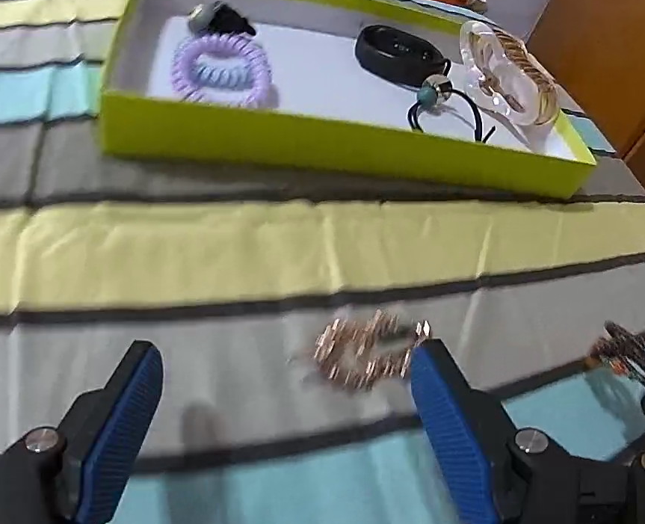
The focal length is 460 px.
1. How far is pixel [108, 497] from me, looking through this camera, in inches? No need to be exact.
3 in.
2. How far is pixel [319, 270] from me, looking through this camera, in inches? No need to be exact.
7 in.
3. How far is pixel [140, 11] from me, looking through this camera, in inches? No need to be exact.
9 in.
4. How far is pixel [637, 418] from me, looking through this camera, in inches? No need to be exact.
7 in.
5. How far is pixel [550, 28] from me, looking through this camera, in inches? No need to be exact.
46 in.
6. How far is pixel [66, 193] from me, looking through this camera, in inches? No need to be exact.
6 in.
